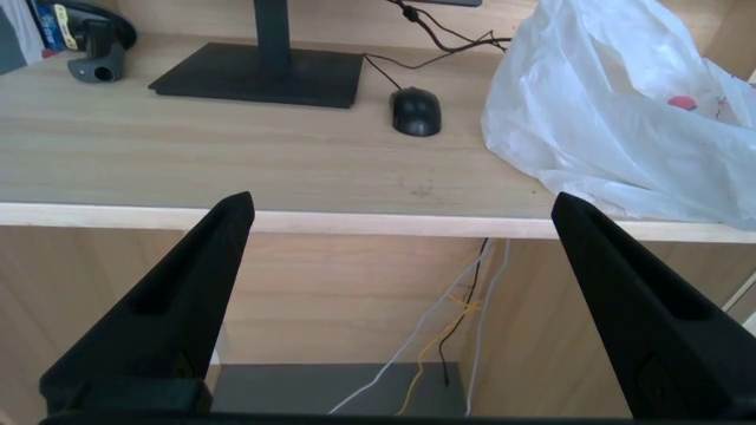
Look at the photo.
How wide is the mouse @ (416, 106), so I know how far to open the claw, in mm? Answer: 50 millimetres
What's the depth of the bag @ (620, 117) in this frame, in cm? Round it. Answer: 29 centimetres
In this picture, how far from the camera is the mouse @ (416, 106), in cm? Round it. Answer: 40 centimetres
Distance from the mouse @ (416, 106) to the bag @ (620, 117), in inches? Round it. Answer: 7 inches
